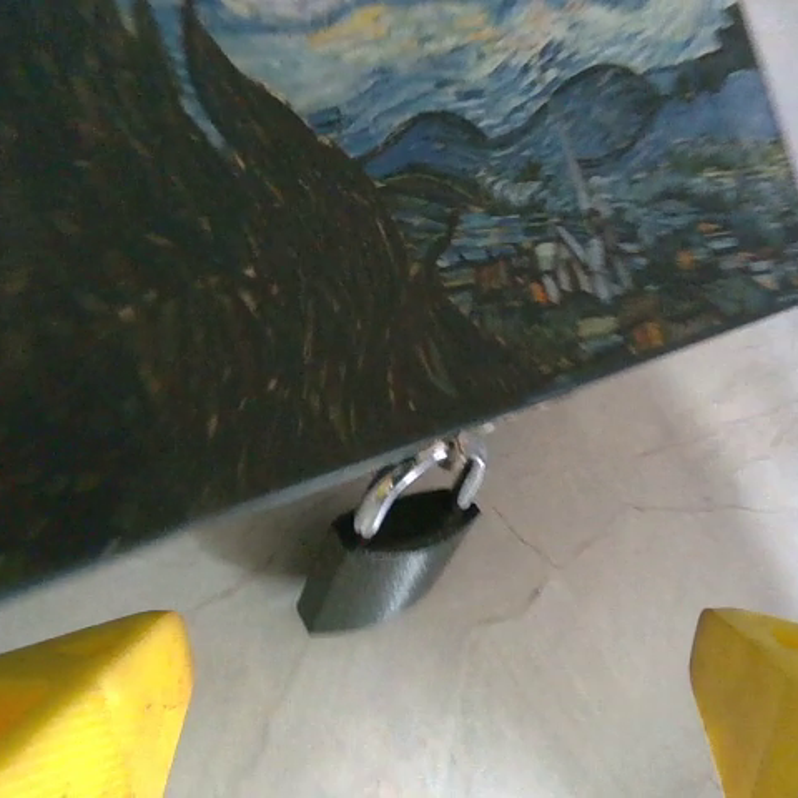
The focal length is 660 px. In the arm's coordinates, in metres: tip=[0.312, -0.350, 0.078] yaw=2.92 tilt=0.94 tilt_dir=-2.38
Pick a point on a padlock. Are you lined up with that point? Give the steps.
Padlock: pixel (386, 552)
Where the gripper would land if it went straight down: (303, 634)
Offset right in the image ≈ 0.004 m
Offset up in the image ≈ 0.014 m
Image right, in the arm's axes = (cos(yaw), sin(yaw)) = (cos(2.92), sin(2.92)) = (-0.976, 0.220)
Image up, in the arm's axes = (-sin(yaw), cos(yaw)) = (-0.220, -0.976)
Move = offset right × image right + offset up × image up = 0.004 × (-0.976, 0.220) + 0.014 × (-0.220, -0.976) = (-0.007, -0.013) m
New position = tip + move = (0.312, -0.350) + (-0.007, -0.013) = (0.305, -0.363) m
Distance to move = √((-0.007)² + (-0.013)²) = 0.015 m
Lined up (within 0.02 m)? 0.015 < 0.02, so yes
